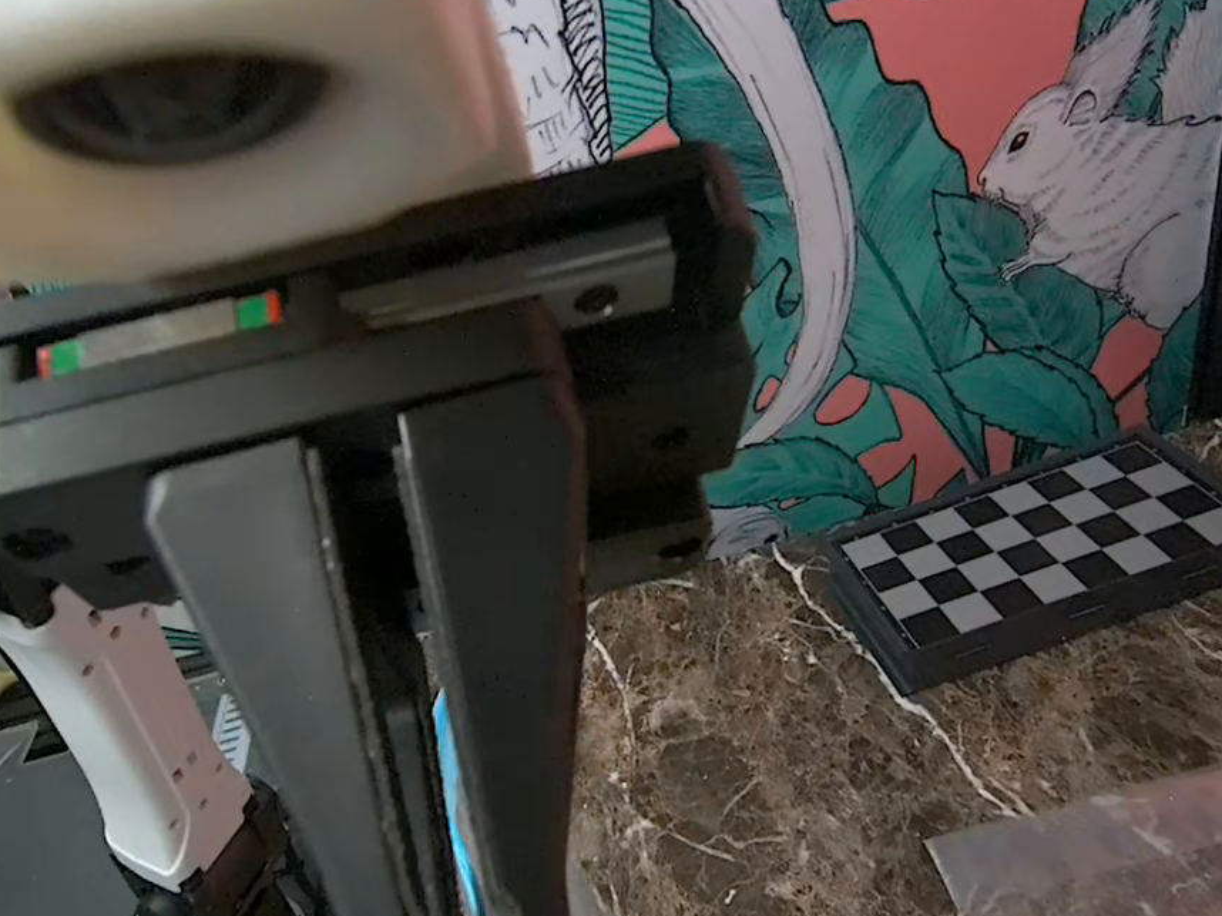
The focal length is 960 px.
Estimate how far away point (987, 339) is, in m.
0.741
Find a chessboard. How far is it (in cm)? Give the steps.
Location: (1107, 530)
Opposite edges: (849, 621), (1220, 491)
Apparent size = √((1220 - 849)² + (621 - 491)²) = 393 px
True size ≈ 25.0 cm
Distance = focal length × true size / apparent size = 960 × 25.0 / 393 = 61.1 cm
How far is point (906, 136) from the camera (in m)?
0.658
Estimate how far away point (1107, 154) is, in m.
0.671
